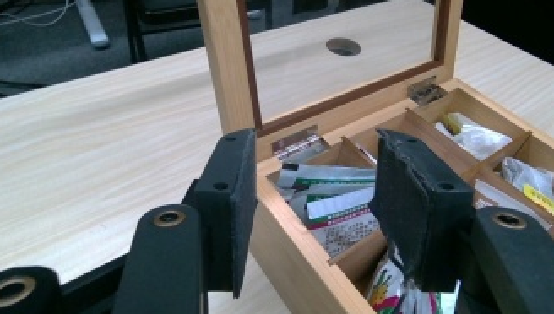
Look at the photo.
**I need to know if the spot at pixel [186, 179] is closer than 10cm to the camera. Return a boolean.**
False

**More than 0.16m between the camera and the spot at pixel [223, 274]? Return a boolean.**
False

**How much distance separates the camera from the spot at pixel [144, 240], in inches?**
2.6

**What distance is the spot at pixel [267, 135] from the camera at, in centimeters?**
23.9

